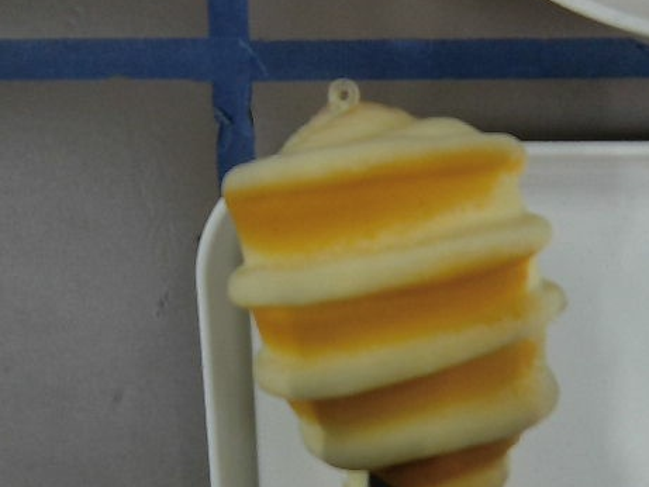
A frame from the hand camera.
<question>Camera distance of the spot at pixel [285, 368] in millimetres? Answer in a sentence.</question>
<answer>The distance from the camera to the spot at pixel [285, 368] comes out to 120 mm.</answer>
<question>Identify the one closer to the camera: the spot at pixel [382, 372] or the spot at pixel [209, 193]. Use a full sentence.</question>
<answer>For the spot at pixel [382, 372] versus the spot at pixel [209, 193], closer to the camera is the spot at pixel [382, 372].</answer>
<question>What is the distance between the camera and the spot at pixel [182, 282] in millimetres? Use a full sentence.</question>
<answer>From where the picture was taken, the spot at pixel [182, 282] is about 182 mm away.</answer>
